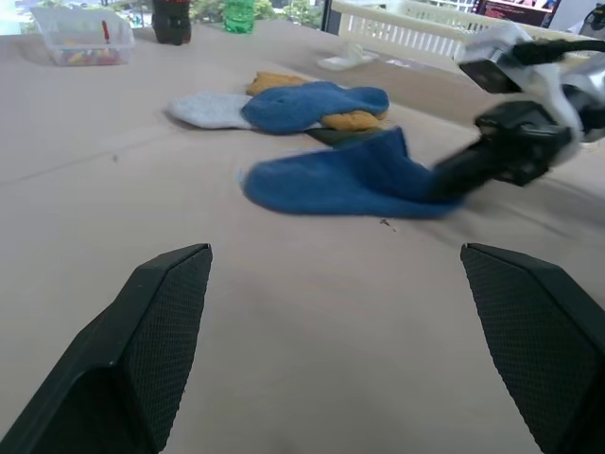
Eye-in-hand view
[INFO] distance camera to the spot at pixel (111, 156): 0.295m
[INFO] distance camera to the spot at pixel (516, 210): 0.308m
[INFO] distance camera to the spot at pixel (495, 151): 0.272m
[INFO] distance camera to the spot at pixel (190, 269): 0.087m
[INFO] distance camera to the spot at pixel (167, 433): 0.071m
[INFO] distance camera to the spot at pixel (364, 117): 0.392m
